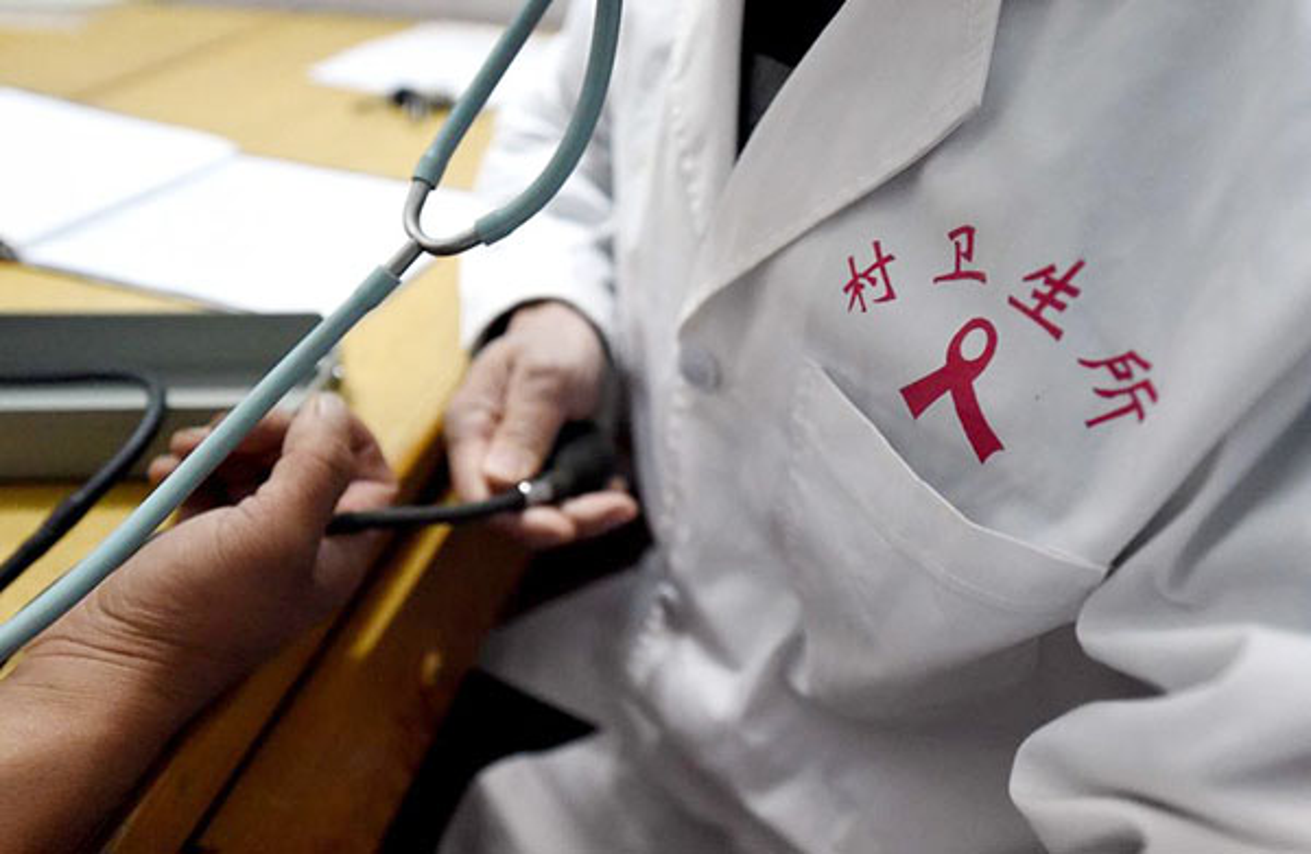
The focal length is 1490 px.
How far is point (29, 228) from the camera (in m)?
0.678
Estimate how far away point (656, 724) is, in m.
0.647
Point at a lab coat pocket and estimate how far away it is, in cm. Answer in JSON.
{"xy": [903, 575], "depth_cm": 52.7}
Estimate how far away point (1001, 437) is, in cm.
49.8
